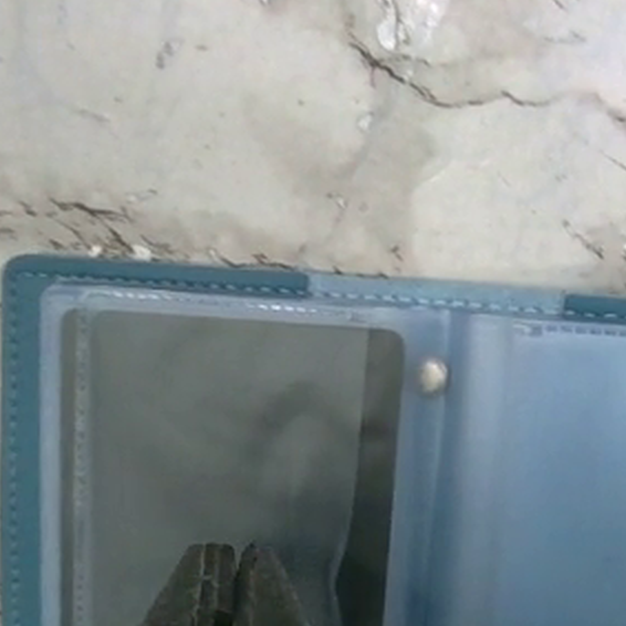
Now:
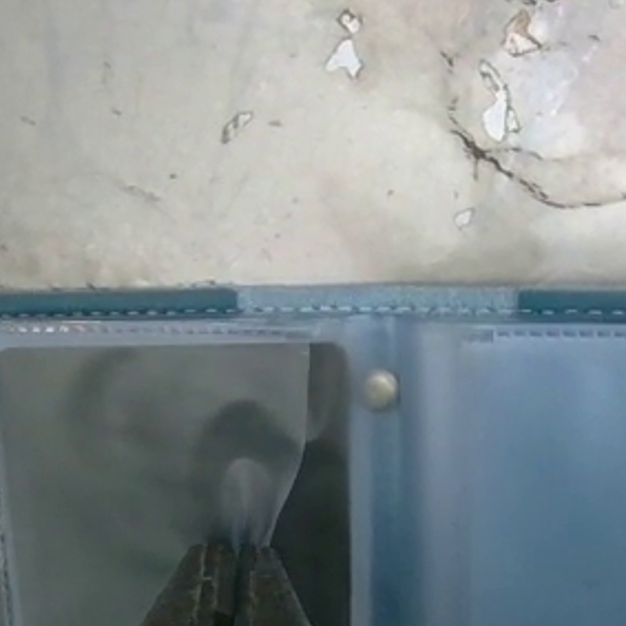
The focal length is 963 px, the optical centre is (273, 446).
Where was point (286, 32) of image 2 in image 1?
out of view
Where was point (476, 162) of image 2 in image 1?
[372, 71]
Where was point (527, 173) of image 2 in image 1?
[417, 78]
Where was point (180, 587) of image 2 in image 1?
on the gripper
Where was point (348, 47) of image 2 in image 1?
out of view
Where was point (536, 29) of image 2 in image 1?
out of view
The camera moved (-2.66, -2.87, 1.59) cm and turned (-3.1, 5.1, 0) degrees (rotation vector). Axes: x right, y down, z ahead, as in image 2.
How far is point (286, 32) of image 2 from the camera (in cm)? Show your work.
Match in image 1: out of view, so can't triangulate
Estimated depth ≈ 13.7 cm
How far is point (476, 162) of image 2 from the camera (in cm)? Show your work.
Match in image 1: (372, 71)
Lens distortion: small
Without the rotation = (372, 71) rotated by (3.1, -5.1, 0) degrees = (287, 12)
Shift in x = 287 - 476 = -189 px
Pixels from centre = 287 - 273 = 14 px
Depth = (focal length * move right - pixels from centre * move ahead) / shift = (963 * (-2.66) - 14 * 1.59) / (-189) = (-2561.58 - 22.26) / (-189) = -2583.84 / (-189) = 13.7 cm
